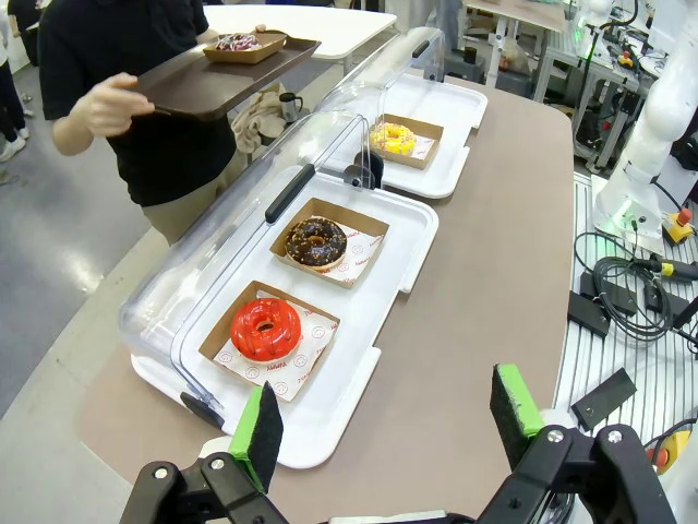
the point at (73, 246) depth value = 1.783 metres
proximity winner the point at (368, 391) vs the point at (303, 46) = the point at (368, 391)
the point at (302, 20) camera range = 1.410 metres
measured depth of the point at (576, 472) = 0.091 metres
